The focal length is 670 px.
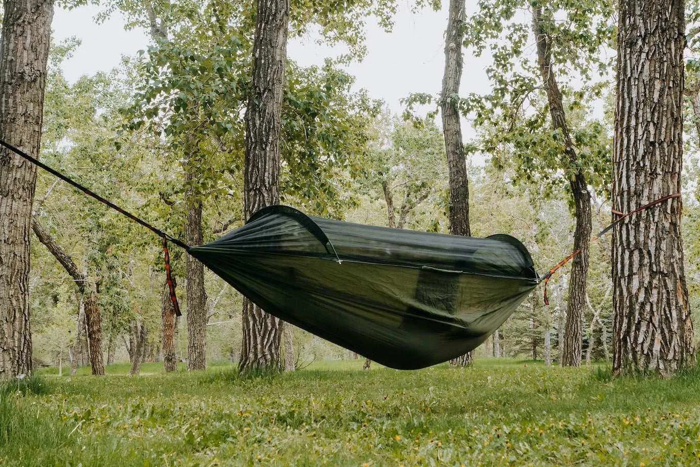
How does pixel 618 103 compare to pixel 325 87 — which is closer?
pixel 618 103

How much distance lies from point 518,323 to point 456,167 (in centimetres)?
1884

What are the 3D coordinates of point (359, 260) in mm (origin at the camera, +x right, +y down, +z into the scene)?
(60, 166, 4203)

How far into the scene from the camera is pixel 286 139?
11.1m

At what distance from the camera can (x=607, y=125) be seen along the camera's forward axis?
2079 centimetres

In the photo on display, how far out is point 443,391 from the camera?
596cm

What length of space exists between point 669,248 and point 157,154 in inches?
521

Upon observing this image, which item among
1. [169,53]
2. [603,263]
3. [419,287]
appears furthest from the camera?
[603,263]

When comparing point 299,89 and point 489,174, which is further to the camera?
point 489,174

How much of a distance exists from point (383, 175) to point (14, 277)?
15151 mm

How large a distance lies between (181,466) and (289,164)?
870 centimetres

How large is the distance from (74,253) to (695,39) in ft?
64.5

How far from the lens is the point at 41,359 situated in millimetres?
53144

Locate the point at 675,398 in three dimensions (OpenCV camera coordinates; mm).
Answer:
(2387, 1205, 4828)

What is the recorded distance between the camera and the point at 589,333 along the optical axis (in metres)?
25.7

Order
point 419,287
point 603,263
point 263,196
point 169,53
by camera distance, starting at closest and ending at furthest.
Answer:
point 419,287, point 263,196, point 169,53, point 603,263

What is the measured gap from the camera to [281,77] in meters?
7.93

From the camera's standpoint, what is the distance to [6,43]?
6.69m

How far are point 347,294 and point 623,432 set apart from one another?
5.83ft

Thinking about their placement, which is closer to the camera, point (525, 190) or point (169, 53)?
point (169, 53)

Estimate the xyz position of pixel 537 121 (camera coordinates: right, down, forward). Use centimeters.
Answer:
(364, -217, 1272)

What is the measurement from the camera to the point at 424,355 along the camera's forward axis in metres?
4.51

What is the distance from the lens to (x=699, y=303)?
34629mm
